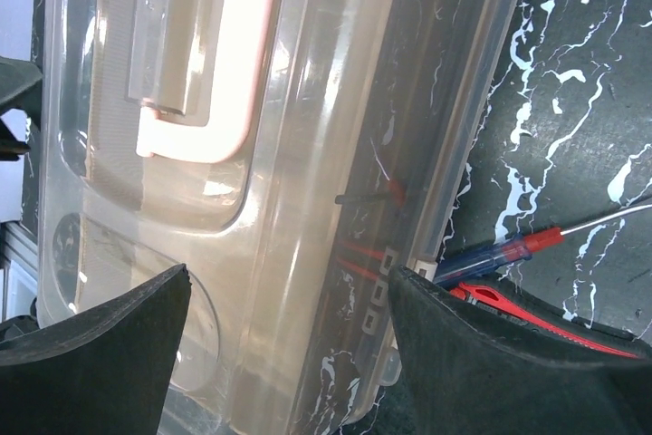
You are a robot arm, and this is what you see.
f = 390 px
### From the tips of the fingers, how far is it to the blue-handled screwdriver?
0.208 m

